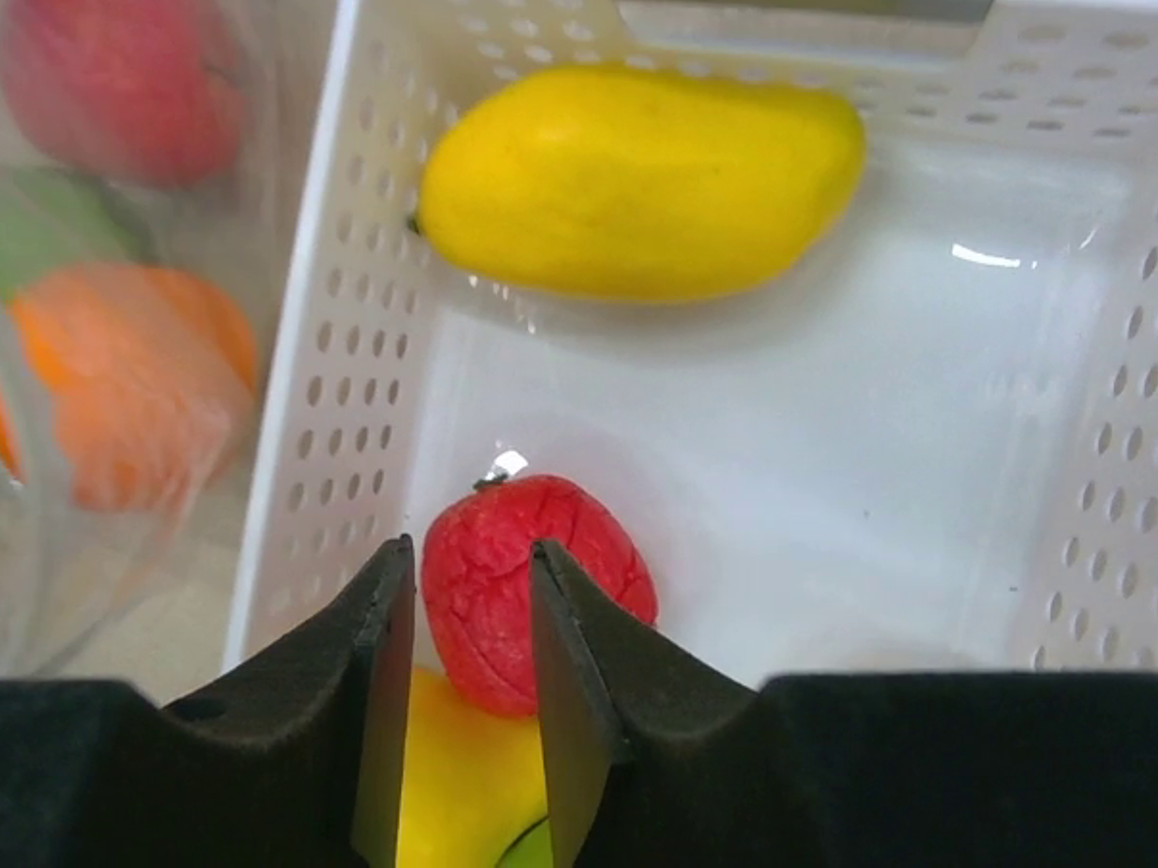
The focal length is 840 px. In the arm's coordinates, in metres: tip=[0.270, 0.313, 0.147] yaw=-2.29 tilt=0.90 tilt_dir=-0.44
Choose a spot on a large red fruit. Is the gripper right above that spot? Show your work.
Large red fruit: at (536, 507)
Where the gripper would land: (577, 525)
Gap right in the picture: about -0.010 m
Gap up in the picture: about 0.006 m
Picture right, in the arm's axes = (cos(yaw), sin(yaw)) = (cos(-2.29), sin(-2.29)) = (-0.659, -0.752)
Picture up, in the arm's axes = (-sin(yaw), cos(yaw)) = (0.752, -0.659)
Move = gap right * picture right + gap up * picture up = -0.010 * (-0.659, -0.752) + 0.006 * (0.752, -0.659) = (0.011, 0.004) m
New position = tip + move = (0.270, 0.313) + (0.011, 0.004) = (0.281, 0.317) m
Distance to move = sqrt(0.011^2 + 0.004^2) = 0.012 m
Lined up (within 0.02 m)? 0.012 < 0.02, so yes
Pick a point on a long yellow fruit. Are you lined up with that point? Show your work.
Long yellow fruit: at (627, 185)
Where the gripper would land: (577, 525)
Gap right in the picture: about 0.017 m
Gap up in the picture: about 0.089 m
Picture right, in the arm's axes = (cos(yaw), sin(yaw)) = (cos(-2.29), sin(-2.29)) = (-0.659, -0.752)
Picture up, in the arm's axes = (-sin(yaw), cos(yaw)) = (0.752, -0.659)
Move = gap right * picture right + gap up * picture up = 0.017 * (-0.659, -0.752) + 0.089 * (0.752, -0.659) = (0.056, -0.071) m
New position = tip + move = (0.270, 0.313) + (0.056, -0.071) = (0.326, 0.242) m
Distance to move = sqrt(0.056^2 + (-0.071)^2) = 0.090 m
Lined up (within 0.02 m)? 0.090 >= 0.02, so no
